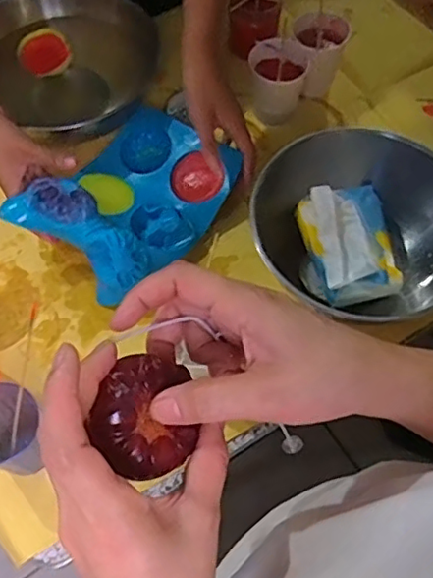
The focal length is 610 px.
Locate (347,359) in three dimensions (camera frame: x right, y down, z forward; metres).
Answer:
(0.063, 0.034, 0.292)

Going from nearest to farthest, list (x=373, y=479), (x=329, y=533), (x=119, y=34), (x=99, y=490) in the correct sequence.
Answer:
(x=99, y=490)
(x=329, y=533)
(x=373, y=479)
(x=119, y=34)

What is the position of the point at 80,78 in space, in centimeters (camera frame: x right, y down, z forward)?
(-17.7, -27.4, 79.4)

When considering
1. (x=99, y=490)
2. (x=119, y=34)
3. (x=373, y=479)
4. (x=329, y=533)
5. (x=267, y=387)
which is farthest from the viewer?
(x=119, y=34)

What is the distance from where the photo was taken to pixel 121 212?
697mm

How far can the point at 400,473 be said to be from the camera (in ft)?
1.130

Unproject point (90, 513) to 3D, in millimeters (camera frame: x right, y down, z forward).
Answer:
(-54, 96, 257)

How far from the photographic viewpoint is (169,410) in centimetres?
30.0

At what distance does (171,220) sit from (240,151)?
0.110 metres

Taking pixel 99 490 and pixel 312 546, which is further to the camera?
pixel 312 546

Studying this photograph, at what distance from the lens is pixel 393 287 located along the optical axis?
63.8 cm

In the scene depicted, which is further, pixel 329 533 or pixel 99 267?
pixel 99 267

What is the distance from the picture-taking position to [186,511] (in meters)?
0.290

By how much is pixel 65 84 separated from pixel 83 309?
317mm

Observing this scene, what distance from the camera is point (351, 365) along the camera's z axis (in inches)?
11.53

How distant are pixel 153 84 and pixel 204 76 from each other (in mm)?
192

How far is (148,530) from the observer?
26.5 cm

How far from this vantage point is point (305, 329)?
0.986ft

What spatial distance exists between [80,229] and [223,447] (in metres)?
0.382

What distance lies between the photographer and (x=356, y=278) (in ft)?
2.071

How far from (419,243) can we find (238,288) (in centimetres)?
43.7

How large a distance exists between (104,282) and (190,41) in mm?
266

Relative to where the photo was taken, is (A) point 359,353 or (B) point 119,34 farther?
(B) point 119,34
